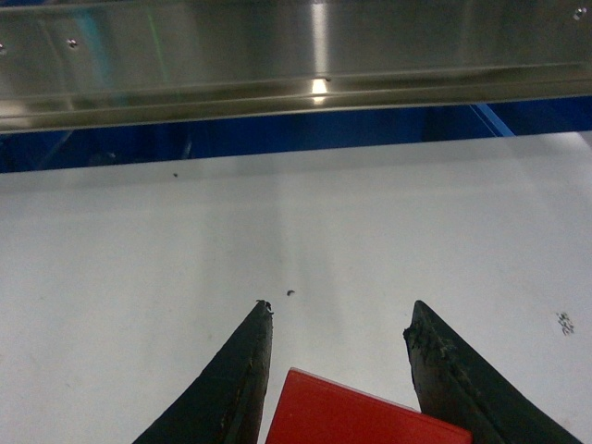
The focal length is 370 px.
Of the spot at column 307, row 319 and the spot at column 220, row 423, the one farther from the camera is the spot at column 307, row 319.
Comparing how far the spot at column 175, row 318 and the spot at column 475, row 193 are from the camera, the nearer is the spot at column 175, row 318.
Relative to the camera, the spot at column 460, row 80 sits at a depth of 344mm.
